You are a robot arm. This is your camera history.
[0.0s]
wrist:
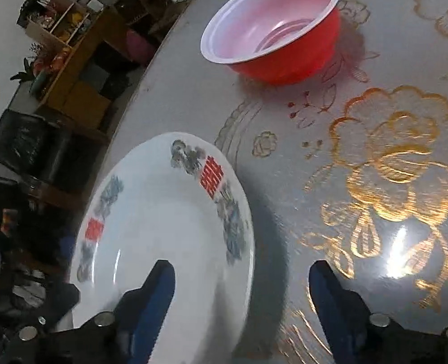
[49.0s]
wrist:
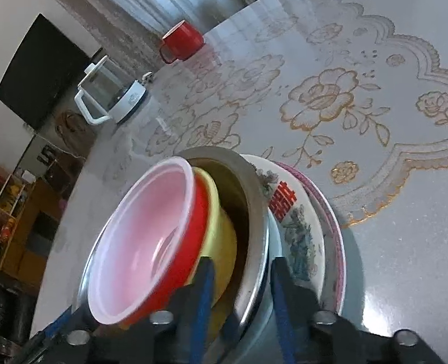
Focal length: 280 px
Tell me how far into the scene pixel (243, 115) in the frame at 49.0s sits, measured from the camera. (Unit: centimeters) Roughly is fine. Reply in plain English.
Measured from the camera, pixel (243, 115) in the frame at 49.0s is 32 centimeters away.
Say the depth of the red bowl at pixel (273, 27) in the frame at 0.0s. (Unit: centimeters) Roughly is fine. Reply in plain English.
Measured from the camera, the red bowl at pixel (273, 27) in the frame at 0.0s is 22 centimeters away.
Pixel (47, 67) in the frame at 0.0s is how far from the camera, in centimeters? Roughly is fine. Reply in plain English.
The camera is separated from pixel (47, 67) in the frame at 0.0s by 213 centimeters.
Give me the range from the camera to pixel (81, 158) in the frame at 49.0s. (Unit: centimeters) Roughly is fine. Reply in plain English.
Pixel (81, 158) in the frame at 49.0s is at a depth of 235 centimeters.
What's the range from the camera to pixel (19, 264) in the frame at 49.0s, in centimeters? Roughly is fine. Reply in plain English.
Measured from the camera, pixel (19, 264) in the frame at 49.0s is 201 centimeters away.
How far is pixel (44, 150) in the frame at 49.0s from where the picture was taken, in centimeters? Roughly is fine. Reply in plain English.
In camera coordinates, pixel (44, 150) in the frame at 49.0s has a depth of 234 centimeters.
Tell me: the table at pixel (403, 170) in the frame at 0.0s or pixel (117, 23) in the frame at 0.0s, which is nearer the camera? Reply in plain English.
The table at pixel (403, 170) in the frame at 0.0s and pixel (117, 23) in the frame at 0.0s differ in depth, and the closer of them is the table at pixel (403, 170) in the frame at 0.0s.
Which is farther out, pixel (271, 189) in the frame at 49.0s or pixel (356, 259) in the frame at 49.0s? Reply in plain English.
In terms of distance to the camera, between pixel (271, 189) in the frame at 49.0s and pixel (356, 259) in the frame at 49.0s the larger belongs to pixel (271, 189) in the frame at 49.0s.
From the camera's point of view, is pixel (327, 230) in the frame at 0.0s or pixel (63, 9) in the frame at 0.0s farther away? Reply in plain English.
Comparing pixel (327, 230) in the frame at 0.0s and pixel (63, 9) in the frame at 0.0s, the more distant object is pixel (63, 9) in the frame at 0.0s.
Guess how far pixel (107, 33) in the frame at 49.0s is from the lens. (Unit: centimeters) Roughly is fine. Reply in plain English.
The image puts pixel (107, 33) in the frame at 49.0s at a depth of 161 centimeters.
